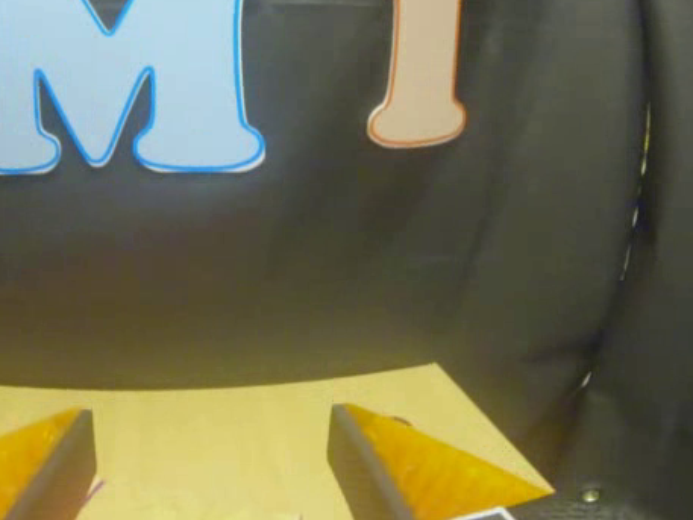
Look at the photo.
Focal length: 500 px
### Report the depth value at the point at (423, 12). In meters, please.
Estimated at 0.633 meters.

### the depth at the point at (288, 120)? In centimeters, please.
62.5 centimeters from the camera.

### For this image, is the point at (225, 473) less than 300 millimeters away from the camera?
No.

